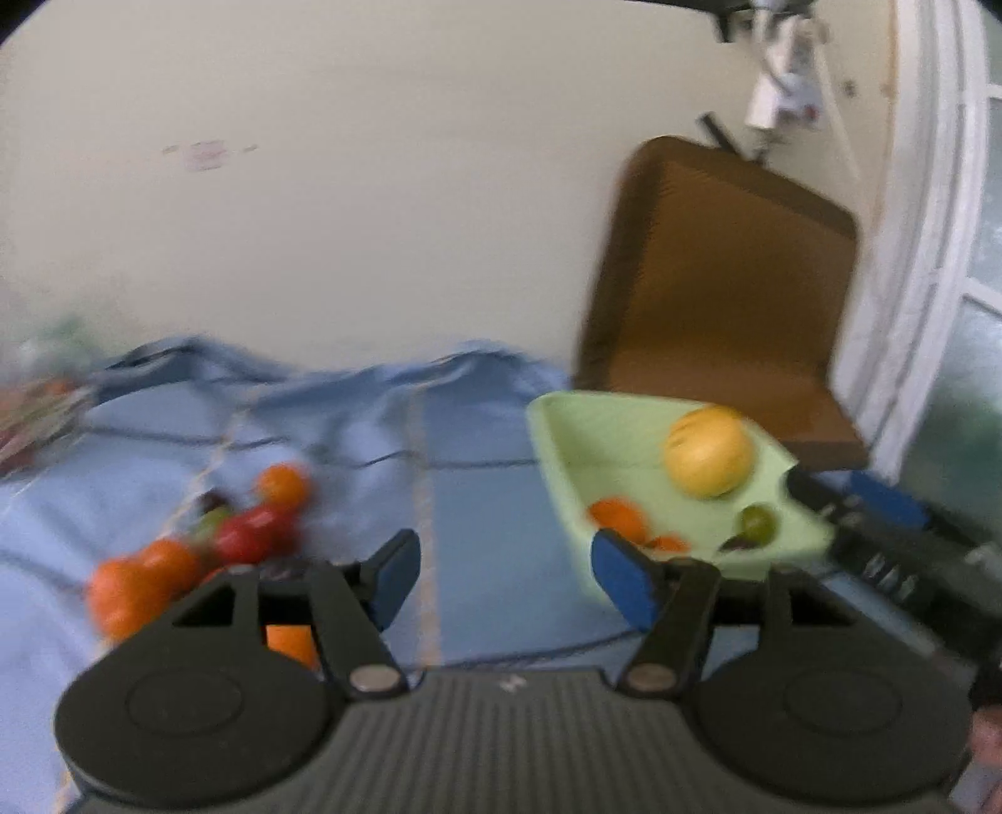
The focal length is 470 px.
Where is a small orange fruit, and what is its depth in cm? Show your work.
Location: (614, 513)
Opposite edges: (593, 503), (647, 530)
Size in pixels = √((647 - 593)² + (530 - 503)²) = 60 px
Physical size ≈ 3.2 cm
Distance from the camera = focal length · physical size / size in pixels = 470 · 3.2 / 60 = 25.1 cm
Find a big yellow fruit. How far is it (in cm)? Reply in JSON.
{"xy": [707, 448], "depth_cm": 28.2}
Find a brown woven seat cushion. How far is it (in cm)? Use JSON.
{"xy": [721, 287], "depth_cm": 40.4}
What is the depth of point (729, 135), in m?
0.347
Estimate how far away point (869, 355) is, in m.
0.484
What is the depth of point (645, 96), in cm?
31.7
